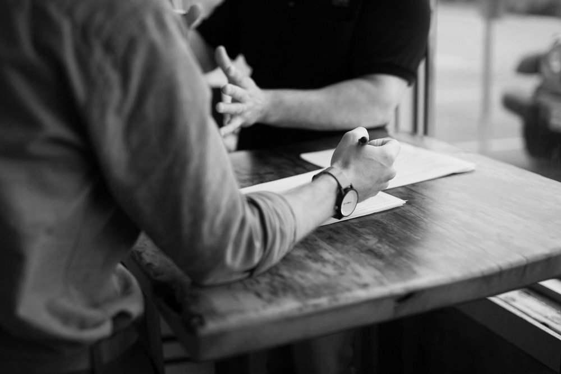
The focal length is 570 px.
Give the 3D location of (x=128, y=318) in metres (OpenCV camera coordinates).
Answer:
(-0.22, 0.19, 0.83)

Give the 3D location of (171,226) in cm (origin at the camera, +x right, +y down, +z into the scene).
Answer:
(-14, 5, 74)

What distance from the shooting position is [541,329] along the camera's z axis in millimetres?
1515

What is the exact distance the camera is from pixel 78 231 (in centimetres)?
75

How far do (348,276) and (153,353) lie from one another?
61 cm

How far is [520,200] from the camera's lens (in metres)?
1.15

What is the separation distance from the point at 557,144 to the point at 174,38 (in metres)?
1.60

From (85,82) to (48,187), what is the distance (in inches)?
5.7

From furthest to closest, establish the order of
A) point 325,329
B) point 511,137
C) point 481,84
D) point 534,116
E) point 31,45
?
point 481,84, point 511,137, point 534,116, point 325,329, point 31,45

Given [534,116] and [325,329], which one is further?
[534,116]

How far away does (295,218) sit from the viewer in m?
0.88

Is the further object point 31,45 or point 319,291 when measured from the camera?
point 319,291

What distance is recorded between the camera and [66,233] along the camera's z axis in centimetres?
74

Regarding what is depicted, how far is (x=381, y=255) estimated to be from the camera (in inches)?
36.3

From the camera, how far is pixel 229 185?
77 cm

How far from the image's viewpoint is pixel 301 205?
90cm

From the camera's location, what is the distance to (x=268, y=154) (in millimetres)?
1557

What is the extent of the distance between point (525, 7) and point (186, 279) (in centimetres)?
249

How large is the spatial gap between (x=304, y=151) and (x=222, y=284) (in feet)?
2.55

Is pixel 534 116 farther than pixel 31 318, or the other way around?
pixel 534 116

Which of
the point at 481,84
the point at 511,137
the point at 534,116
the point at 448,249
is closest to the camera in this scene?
the point at 448,249

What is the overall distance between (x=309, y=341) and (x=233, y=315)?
781 mm

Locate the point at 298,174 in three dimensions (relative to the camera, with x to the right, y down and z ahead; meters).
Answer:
(0.04, -0.03, 1.34)
